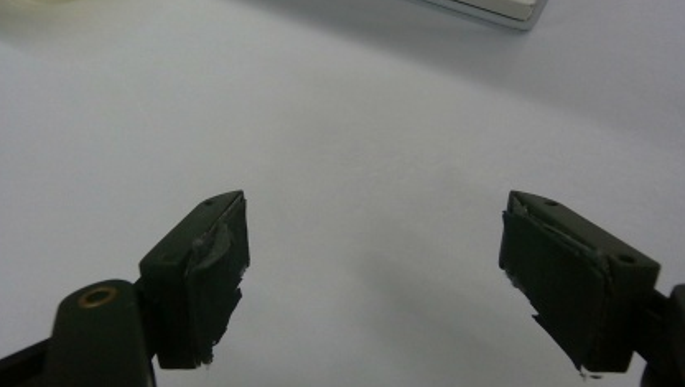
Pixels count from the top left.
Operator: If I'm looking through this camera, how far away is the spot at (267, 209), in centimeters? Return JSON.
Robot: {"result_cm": 16.3}
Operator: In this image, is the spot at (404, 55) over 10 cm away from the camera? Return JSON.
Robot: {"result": true}
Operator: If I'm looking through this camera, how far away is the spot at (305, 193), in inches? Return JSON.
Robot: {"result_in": 6.5}
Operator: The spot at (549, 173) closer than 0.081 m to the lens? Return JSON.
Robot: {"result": false}
